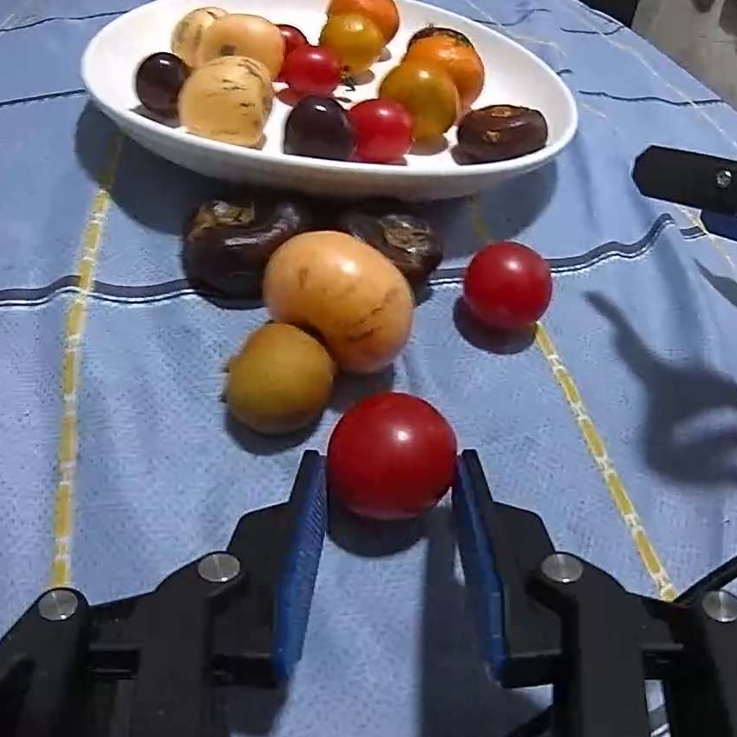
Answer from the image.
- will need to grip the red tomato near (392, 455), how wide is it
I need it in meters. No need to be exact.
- The red tomato near (392, 455): about 0.03 m.
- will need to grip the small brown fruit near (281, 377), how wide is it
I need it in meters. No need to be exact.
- The small brown fruit near (281, 377): about 0.03 m.
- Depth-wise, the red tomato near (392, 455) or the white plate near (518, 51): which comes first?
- the red tomato
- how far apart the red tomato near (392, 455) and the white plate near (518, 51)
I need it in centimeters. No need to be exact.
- Estimated: 29 cm.
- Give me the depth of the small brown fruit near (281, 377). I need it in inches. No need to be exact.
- That's 5 in.
